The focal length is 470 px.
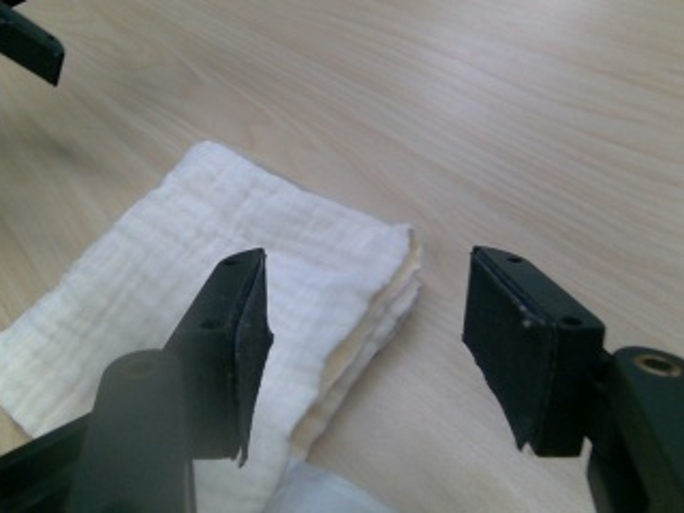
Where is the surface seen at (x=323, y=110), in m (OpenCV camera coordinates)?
(-0.011, -0.087, 0.275)

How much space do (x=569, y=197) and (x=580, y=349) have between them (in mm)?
162

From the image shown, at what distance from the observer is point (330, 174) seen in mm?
243

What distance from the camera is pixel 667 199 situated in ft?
0.678

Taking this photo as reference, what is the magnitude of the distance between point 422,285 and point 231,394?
0.443 feet

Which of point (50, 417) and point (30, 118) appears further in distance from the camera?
point (30, 118)

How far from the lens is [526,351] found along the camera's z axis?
7.9cm

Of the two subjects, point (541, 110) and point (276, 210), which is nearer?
point (276, 210)

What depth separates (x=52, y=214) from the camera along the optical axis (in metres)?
0.255

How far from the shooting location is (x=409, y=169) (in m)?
0.237

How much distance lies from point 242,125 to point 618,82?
212 millimetres

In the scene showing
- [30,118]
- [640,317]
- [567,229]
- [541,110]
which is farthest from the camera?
[30,118]

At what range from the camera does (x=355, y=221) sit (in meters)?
0.192

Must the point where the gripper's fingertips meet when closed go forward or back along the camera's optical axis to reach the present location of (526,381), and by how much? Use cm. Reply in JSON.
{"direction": "back", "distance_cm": 3.3}

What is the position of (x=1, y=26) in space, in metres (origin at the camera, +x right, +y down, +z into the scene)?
(-0.173, -0.117, 0.227)

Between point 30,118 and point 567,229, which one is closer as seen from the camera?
point 567,229

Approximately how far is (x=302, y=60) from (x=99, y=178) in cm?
15.0

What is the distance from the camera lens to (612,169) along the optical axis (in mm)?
221

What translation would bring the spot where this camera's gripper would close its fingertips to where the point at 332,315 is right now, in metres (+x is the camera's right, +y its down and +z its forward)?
(-0.008, 0.013, 0.055)

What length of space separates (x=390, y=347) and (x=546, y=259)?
7.6cm

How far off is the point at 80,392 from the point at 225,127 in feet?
0.574

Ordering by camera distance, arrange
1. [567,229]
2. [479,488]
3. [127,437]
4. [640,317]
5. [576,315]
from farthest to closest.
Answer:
[567,229] → [640,317] → [479,488] → [576,315] → [127,437]

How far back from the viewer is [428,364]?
0.176 metres

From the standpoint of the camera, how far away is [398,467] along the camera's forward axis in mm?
157

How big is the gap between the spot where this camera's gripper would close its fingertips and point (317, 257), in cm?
7.6

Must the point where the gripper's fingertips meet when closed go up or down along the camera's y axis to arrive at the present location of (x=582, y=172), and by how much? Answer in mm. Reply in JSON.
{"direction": "up", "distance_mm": 48}

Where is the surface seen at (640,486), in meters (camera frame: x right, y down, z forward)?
(0.040, 0.031, 0.063)
